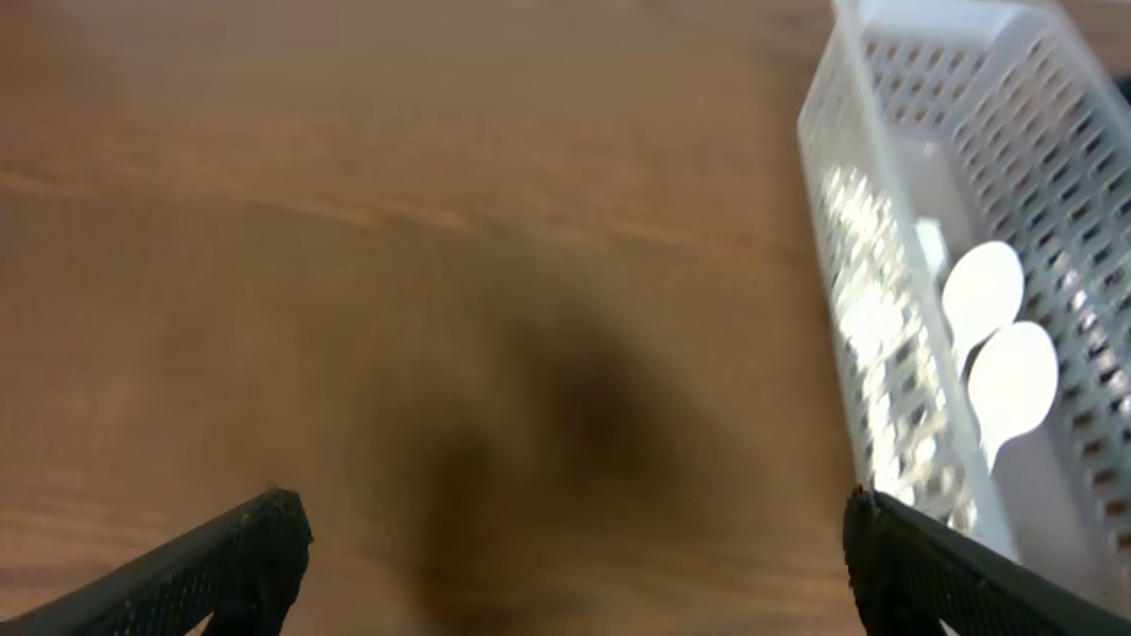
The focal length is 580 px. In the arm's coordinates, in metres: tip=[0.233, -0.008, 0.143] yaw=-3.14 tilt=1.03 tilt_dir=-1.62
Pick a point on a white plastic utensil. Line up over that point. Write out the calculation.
White plastic utensil: at (1015, 377)
Spot straight below the gripper: (531, 614)
Gap right in the picture ≈ 0.235 m
Gap up in the picture ≈ 0.108 m
Picture right, in the arm's axes = (cos(yaw), sin(yaw)) = (cos(-3.14), sin(-3.14)) = (-1.000, -0.002)
Picture up, in the arm's axes = (-sin(yaw), cos(yaw)) = (0.002, -1.000)
Move = gap right × picture right + gap up × picture up = 0.235 × (-1.000, -0.002) + 0.108 × (0.002, -1.000) = (-0.235, -0.108) m
Goal = tip + move = (0.233, -0.008) + (-0.235, -0.108) = (-0.002, -0.116) m
Length of the move = √((-0.235)² + (-0.108)²) = 0.259 m
Lined up already (within 0.02 m)? 0.259 ≥ 0.02, so no
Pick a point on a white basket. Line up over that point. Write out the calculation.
White basket: at (964, 131)
Spot straight below the gripper: (531, 614)
Gap right in the picture ≈ 0.267 m
Gap up in the picture ≈ 0.283 m
Picture right, in the arm's axes = (cos(yaw), sin(yaw)) = (cos(-3.14), sin(-3.14)) = (-1.000, -0.002)
Picture up, in the arm's axes = (-sin(yaw), cos(yaw)) = (0.002, -1.000)
Move = gap right × picture right + gap up × picture up = 0.267 × (-1.000, -0.002) + 0.283 × (0.002, -1.000) = (-0.266, -0.284) m
Goal = tip + move = (0.233, -0.008) + (-0.266, -0.284) = (-0.033, -0.292) m
Length of the move = √((-0.266)² + (-0.284)²) = 0.389 m
Lined up already (within 0.02 m)? 0.389 ≥ 0.02, so no
